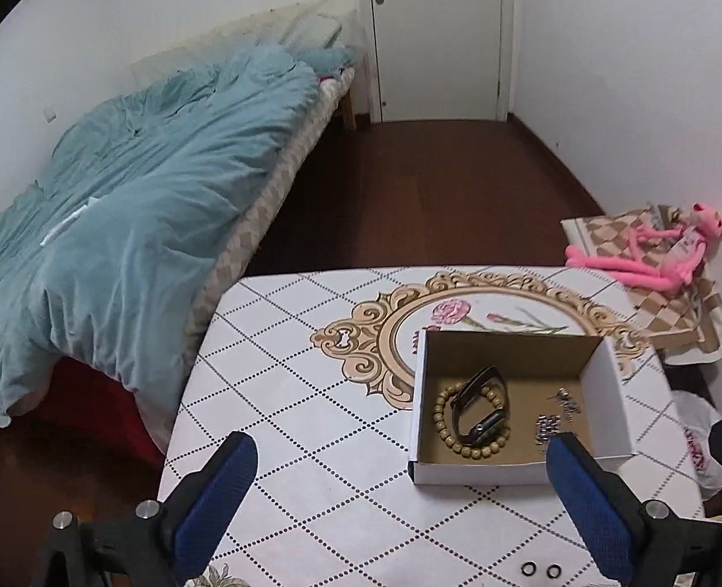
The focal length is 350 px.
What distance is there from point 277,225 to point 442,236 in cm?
67.3

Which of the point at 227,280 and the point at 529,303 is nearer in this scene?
the point at 529,303

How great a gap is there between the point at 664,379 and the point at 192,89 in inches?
77.90

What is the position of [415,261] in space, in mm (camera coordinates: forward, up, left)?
(1170, 109, -180)

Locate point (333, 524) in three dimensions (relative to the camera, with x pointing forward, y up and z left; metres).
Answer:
(0.255, -0.195, 0.029)

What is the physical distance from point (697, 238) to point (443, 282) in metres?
0.719

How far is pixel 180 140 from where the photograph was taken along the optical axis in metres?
0.683

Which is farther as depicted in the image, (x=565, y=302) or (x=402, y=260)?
(x=402, y=260)

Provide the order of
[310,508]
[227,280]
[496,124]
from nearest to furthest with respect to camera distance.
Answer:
[310,508]
[227,280]
[496,124]

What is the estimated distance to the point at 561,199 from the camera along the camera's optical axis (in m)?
1.378

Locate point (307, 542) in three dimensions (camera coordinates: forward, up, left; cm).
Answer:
(24.4, -20.9, 5.2)

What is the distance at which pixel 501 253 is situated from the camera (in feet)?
3.786

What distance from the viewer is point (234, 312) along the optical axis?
45.1 centimetres

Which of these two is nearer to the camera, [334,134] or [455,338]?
[455,338]

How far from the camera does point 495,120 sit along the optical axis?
2139 millimetres

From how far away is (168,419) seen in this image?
14.64 inches

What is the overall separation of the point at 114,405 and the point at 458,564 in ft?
1.619

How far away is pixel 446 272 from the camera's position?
44.9cm

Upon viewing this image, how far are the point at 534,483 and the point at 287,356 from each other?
287 millimetres

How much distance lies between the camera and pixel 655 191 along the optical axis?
78.9 centimetres

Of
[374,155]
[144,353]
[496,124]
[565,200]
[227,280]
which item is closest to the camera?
[144,353]

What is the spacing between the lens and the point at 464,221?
1302mm

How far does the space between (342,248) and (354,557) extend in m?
1.099
